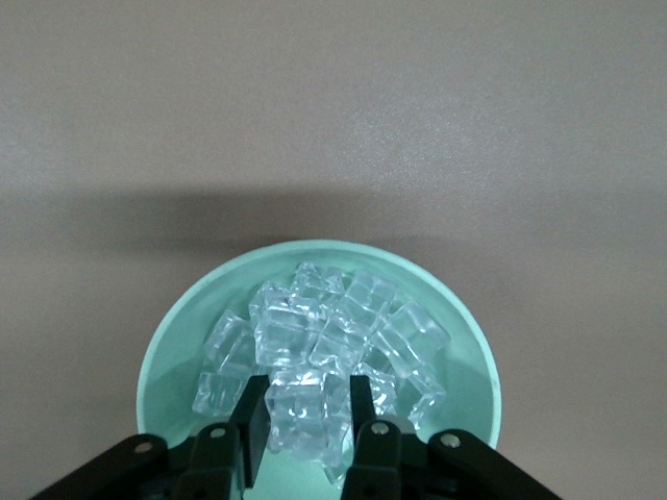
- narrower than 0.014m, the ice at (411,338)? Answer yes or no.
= no
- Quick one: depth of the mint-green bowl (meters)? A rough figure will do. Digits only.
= 0.16
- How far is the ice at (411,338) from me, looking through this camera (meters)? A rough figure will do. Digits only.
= 0.17
